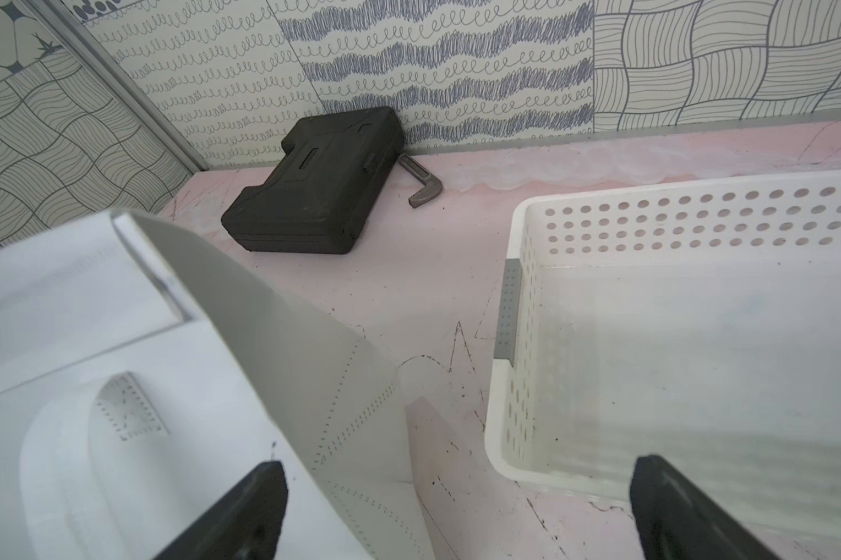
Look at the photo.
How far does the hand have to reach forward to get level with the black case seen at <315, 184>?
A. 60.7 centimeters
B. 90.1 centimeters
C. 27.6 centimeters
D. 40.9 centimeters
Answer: D
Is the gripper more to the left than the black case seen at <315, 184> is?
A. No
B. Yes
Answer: A
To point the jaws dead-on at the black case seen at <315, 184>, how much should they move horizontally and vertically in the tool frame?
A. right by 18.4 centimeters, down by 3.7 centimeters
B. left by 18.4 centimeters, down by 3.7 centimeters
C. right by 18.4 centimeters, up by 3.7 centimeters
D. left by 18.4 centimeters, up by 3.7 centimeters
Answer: B
